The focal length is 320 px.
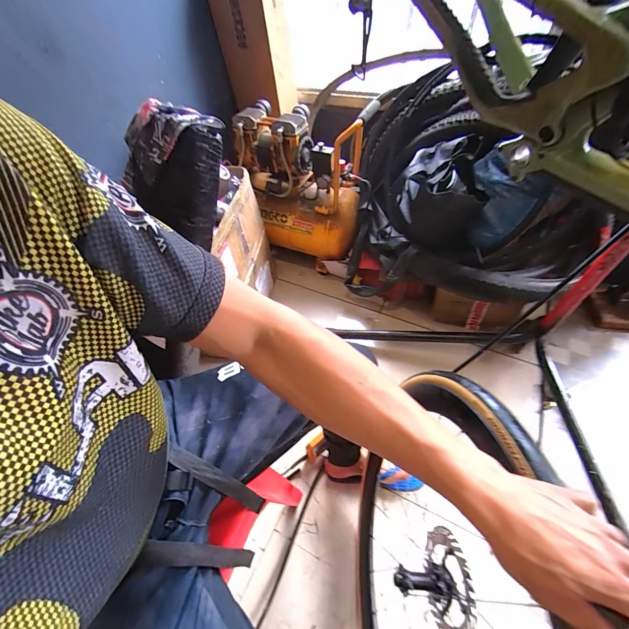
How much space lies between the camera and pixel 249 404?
0.483 meters

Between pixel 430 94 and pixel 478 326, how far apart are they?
803mm

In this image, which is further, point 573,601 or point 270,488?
point 270,488

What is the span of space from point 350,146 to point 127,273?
1004 mm

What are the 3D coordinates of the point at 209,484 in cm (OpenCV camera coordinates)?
(-14.2, 23.1, 43.1)

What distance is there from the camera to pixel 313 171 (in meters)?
1.188

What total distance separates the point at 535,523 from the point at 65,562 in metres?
0.357

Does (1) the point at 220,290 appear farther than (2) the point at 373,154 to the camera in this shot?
No

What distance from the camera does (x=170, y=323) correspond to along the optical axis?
0.243 m

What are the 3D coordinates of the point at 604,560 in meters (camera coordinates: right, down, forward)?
(0.215, 0.183, 0.235)

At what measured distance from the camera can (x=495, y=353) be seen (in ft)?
3.813

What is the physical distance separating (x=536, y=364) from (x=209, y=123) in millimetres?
1224

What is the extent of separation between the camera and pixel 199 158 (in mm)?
640

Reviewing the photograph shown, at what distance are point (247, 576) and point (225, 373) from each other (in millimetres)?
604

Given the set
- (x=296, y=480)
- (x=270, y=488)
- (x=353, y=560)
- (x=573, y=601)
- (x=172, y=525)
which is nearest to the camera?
(x=573, y=601)

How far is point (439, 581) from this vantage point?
1.653 ft

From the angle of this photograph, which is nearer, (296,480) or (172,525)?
(172,525)

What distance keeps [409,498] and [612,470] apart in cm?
61.4

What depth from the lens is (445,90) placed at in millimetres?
983

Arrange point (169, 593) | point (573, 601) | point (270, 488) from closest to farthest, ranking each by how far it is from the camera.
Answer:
point (573, 601), point (169, 593), point (270, 488)

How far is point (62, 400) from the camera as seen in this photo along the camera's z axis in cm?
19.6

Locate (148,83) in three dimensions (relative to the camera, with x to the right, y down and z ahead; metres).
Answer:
(-0.560, -0.781, 1.072)

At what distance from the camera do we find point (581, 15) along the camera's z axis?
382 mm
